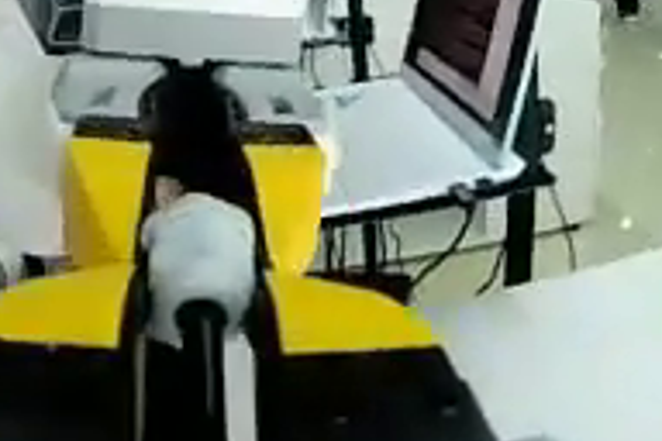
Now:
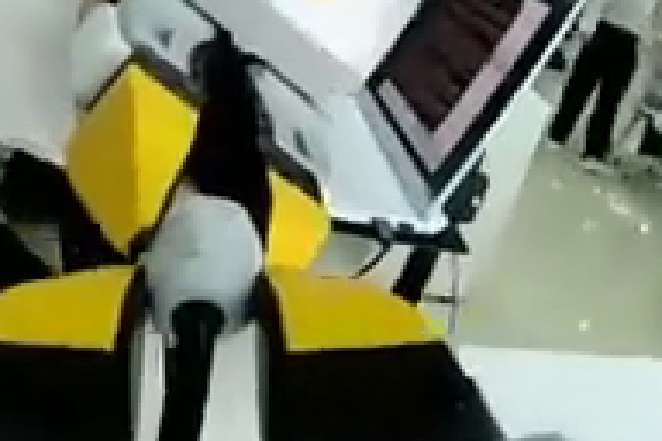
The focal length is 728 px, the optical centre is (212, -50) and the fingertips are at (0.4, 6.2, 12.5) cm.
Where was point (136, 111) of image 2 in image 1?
[81, 172]
